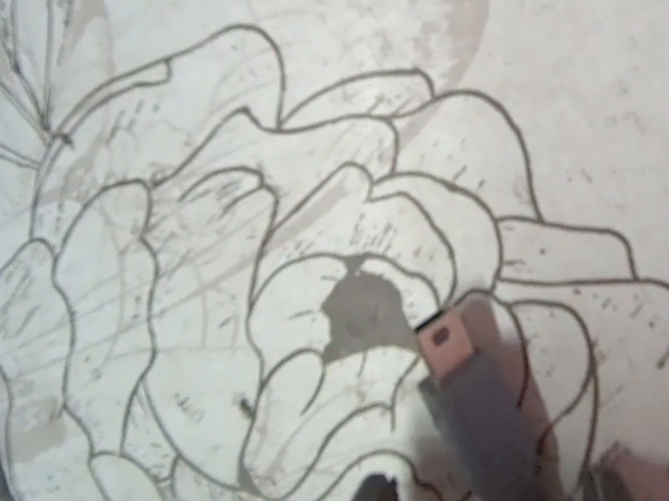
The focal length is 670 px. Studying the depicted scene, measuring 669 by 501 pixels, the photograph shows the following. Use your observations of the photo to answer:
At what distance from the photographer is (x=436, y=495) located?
108 mm

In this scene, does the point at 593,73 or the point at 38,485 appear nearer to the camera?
the point at 593,73

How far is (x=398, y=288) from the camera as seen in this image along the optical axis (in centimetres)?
10.3

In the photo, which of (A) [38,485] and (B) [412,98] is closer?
(B) [412,98]

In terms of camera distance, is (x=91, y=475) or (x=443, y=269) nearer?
(x=443, y=269)

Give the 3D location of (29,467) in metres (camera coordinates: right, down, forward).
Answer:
(-0.049, 0.033, 0.137)

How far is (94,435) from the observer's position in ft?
0.427

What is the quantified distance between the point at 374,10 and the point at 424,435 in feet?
0.195

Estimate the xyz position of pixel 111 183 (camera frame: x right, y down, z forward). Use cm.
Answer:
(-3.4, -1.1, 11.7)

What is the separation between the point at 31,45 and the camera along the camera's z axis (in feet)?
0.383

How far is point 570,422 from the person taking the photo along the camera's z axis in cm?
9.7

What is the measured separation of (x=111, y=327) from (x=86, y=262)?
1.1 centimetres

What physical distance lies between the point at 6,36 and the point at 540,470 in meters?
0.104

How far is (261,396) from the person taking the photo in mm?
116

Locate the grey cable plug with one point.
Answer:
(461, 375)

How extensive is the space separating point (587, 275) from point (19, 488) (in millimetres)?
104

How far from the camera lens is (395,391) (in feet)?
0.351

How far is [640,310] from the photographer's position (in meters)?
0.089
